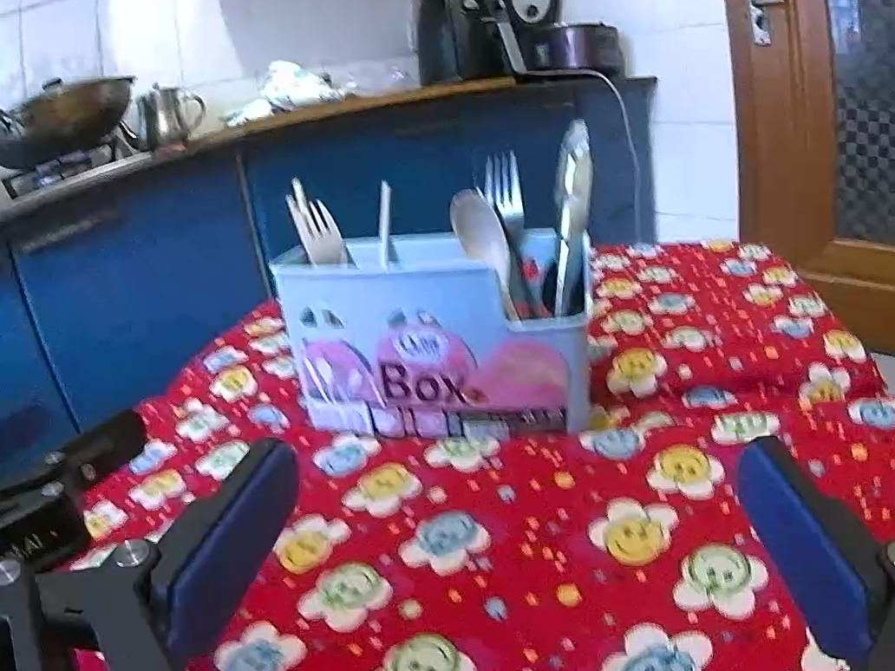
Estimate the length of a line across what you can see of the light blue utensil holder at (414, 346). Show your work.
Real span ≈ 12.8 cm
Edge pixels: (427, 437), (431, 235)
Apparent span = √((431 − 427)² + (437 − 235)²) = 202 px
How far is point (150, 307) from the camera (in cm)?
63.3
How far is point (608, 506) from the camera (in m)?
0.237
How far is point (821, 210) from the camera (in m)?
1.293
